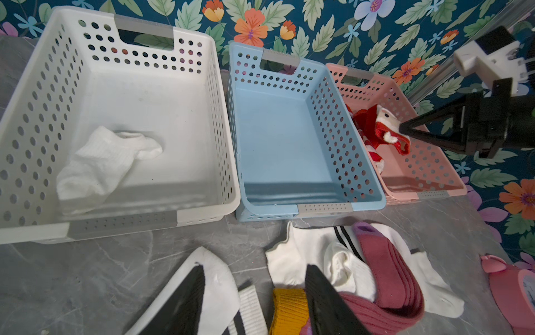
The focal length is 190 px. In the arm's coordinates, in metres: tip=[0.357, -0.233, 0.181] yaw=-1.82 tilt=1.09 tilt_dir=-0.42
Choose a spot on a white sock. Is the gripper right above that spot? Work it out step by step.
White sock: at (93, 172)
Going straight down, the gripper lands at: (216, 290)
Offset right in the picture ≈ -0.155 m
Offset up in the picture ≈ 0.102 m
Picture right, in the arm's axes = (cos(yaw), sin(yaw)) = (cos(-1.82), sin(-1.82)) = (-0.247, -0.969)
Picture up, in the arm's axes = (-sin(yaw), cos(yaw)) = (0.969, -0.247)
Move = offset right × picture right + offset up × picture up = -0.155 × (-0.247, -0.969) + 0.102 × (0.969, -0.247) = (0.137, 0.125) m
New position = tip + move = (0.357, -0.233) + (0.137, 0.125) = (0.494, -0.108) m
Length of the move = √(0.137² + 0.125²) = 0.185 m
Lined up (within 0.02 m)? 0.185 ≥ 0.02, so no
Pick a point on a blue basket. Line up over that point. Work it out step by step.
Blue basket: at (307, 173)
Going straight down, the gripper lands at: (216, 290)
Offset right in the picture ≈ 0.147 m
Offset up in the picture ≈ 0.178 m
Picture right, in the arm's axes = (cos(yaw), sin(yaw)) = (cos(-1.82), sin(-1.82)) = (-0.247, -0.969)
Picture up, in the arm's axes = (-sin(yaw), cos(yaw)) = (0.969, -0.247)
Move = offset right × picture right + offset up × picture up = 0.147 × (-0.247, -0.969) + 0.178 × (0.969, -0.247) = (0.136, -0.186) m
New position = tip + move = (0.357, -0.233) + (0.136, -0.186) = (0.493, -0.419) m
Length of the move = √(0.136² + (-0.186)²) = 0.230 m
Lined up before moving (within 0.02 m)? 0.230 ≥ 0.02, so no
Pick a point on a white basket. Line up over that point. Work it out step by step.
White basket: at (93, 80)
Going straight down, the gripper lands at: (216, 290)
Offset right in the picture ≈ -0.233 m
Offset up in the picture ≈ 0.269 m
Picture right, in the arm's axes = (cos(yaw), sin(yaw)) = (cos(-1.82), sin(-1.82)) = (-0.247, -0.969)
Picture up, in the arm's axes = (-sin(yaw), cos(yaw)) = (0.969, -0.247)
Move = offset right × picture right + offset up × picture up = -0.233 × (-0.247, -0.969) + 0.269 × (0.969, -0.247) = (0.318, 0.159) m
New position = tip + move = (0.357, -0.233) + (0.318, 0.159) = (0.675, -0.074) m
Length of the move = √(0.318² + 0.159²) = 0.356 m
Lined up before moving (within 0.02 m)? 0.356 ≥ 0.02, so no
